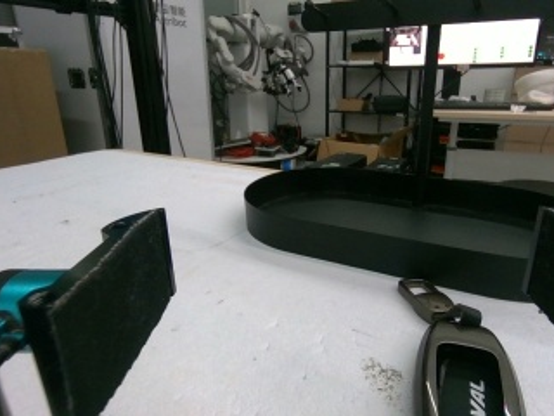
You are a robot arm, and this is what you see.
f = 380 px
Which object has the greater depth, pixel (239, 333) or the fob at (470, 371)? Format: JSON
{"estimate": "pixel (239, 333)"}

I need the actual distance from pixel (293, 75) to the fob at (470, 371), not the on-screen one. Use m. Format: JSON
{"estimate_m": 3.11}

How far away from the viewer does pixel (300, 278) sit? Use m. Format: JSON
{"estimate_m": 0.26}

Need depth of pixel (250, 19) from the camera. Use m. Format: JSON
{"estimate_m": 2.75}

